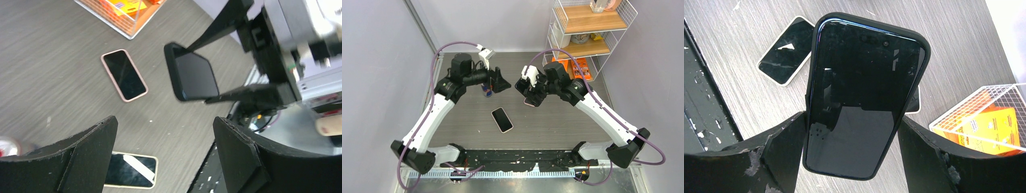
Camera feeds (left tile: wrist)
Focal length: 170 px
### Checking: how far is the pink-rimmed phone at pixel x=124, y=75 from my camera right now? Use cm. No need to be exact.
49 centimetres

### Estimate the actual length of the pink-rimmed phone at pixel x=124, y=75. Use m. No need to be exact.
0.15 metres

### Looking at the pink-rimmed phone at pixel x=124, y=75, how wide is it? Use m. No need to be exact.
0.08 metres

